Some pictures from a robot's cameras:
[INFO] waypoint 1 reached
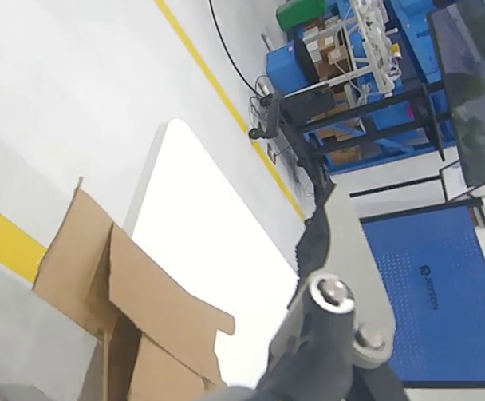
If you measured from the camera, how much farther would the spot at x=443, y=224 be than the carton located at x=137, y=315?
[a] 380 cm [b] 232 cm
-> [a] 380 cm
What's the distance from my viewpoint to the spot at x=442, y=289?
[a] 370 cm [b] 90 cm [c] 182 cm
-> [a] 370 cm
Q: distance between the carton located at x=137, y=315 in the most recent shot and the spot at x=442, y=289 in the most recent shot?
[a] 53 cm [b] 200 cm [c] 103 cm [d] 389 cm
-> [d] 389 cm
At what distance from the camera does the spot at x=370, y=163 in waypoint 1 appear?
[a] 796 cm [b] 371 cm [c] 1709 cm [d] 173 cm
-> [b] 371 cm
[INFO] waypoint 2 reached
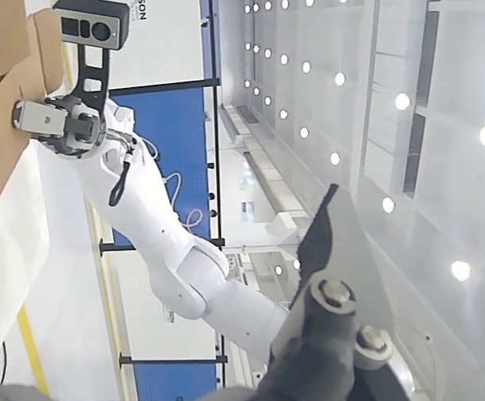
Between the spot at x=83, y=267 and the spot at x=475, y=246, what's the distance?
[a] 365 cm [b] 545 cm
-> [a] 365 cm
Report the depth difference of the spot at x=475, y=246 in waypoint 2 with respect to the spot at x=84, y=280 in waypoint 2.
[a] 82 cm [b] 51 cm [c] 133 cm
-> [c] 133 cm
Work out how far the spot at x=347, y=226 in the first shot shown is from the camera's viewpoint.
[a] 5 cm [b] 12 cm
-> [b] 12 cm
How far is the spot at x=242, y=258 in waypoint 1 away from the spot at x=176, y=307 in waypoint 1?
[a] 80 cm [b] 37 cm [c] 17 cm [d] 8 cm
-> [c] 17 cm
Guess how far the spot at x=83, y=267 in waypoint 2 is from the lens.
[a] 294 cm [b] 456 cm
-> [a] 294 cm
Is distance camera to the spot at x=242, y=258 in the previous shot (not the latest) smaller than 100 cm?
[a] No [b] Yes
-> [b] Yes
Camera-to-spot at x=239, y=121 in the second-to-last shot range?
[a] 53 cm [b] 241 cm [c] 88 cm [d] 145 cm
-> [b] 241 cm
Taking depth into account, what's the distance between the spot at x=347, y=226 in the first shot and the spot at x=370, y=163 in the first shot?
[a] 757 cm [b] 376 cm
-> [b] 376 cm
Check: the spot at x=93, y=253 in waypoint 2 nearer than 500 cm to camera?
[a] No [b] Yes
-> [b] Yes
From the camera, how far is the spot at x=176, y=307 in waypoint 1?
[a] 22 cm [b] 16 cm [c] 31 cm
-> [c] 31 cm
